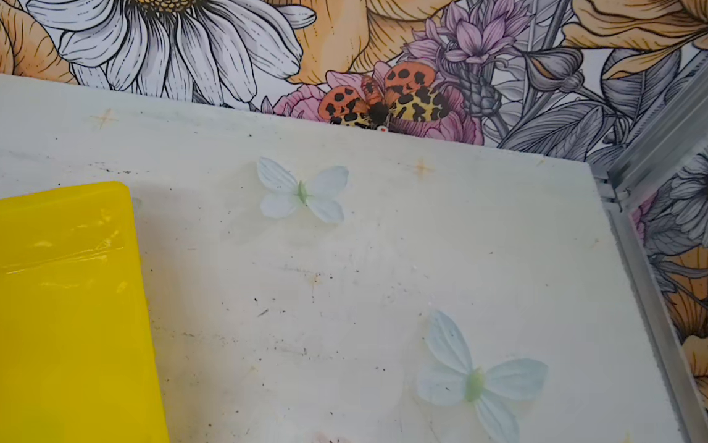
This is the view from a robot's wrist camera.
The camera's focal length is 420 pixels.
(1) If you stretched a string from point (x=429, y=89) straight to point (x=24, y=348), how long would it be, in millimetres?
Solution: It's about 489 mm.
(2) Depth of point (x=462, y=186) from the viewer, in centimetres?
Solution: The camera is 51.1 cm from point (x=462, y=186).
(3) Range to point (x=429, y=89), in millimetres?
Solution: 534 mm.
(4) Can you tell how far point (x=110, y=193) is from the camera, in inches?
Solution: Around 12.2 in.
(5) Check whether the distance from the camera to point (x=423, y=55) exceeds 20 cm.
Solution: yes
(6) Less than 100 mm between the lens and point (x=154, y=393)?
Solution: no
